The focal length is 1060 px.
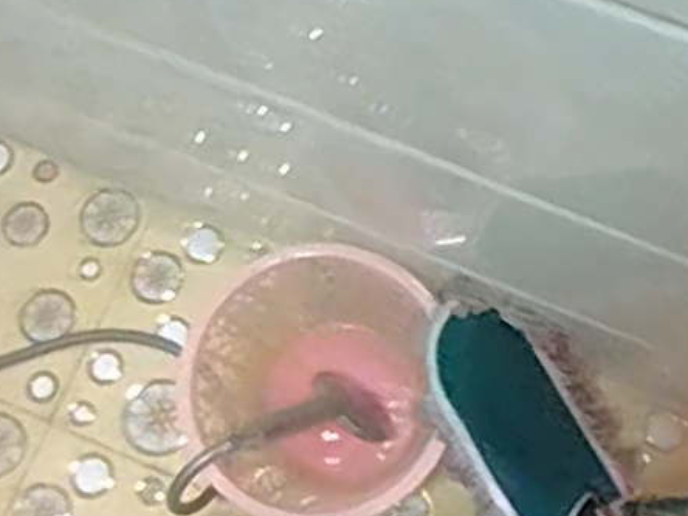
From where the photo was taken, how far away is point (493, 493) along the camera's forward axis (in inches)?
39.18

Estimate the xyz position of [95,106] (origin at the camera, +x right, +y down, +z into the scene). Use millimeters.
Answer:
(-301, -185, 1305)

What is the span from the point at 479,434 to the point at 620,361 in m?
0.249

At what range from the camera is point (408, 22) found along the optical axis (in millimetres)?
1219

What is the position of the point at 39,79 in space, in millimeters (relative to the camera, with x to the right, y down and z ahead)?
(-368, -217, 1307)

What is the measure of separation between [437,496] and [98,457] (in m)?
0.380

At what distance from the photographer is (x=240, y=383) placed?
116.1cm

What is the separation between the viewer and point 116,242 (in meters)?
1.285

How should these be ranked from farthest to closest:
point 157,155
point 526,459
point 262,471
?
1. point 157,155
2. point 262,471
3. point 526,459

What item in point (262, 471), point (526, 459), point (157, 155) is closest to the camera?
point (526, 459)

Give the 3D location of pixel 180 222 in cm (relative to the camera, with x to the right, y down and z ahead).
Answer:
(-19.4, -4.3, 128.5)

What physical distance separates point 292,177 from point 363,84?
0.142 metres

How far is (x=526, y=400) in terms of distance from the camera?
101.8 centimetres

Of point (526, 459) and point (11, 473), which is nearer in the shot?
point (526, 459)

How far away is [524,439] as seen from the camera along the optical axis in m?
1.015

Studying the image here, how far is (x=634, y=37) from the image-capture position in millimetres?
1099

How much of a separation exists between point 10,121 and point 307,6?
1.265ft

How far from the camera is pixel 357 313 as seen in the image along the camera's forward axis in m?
1.172

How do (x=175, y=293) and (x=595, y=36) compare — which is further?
(x=175, y=293)

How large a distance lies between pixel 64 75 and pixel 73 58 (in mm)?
24

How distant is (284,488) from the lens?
46.24 inches

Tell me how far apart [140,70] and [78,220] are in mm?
196
